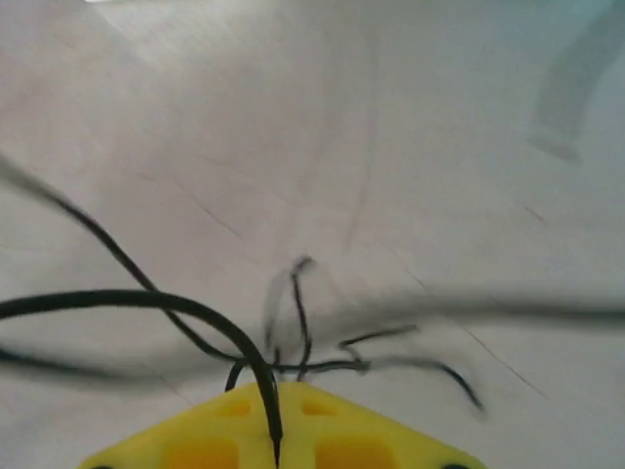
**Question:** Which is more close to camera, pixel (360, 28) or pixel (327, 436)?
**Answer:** pixel (327, 436)

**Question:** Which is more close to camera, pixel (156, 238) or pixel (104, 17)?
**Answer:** pixel (156, 238)

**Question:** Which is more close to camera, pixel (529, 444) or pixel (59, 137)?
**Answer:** pixel (529, 444)

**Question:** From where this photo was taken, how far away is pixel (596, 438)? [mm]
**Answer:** approximately 137mm

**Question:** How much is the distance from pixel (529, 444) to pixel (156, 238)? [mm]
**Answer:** approximately 172mm

